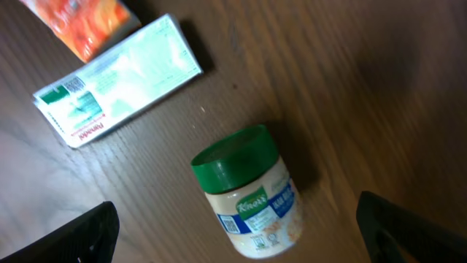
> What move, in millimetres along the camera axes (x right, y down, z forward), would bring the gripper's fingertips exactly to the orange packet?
-104, -113, 76
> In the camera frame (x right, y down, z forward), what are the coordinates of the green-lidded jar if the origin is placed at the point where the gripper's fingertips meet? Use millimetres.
11, 6, 59
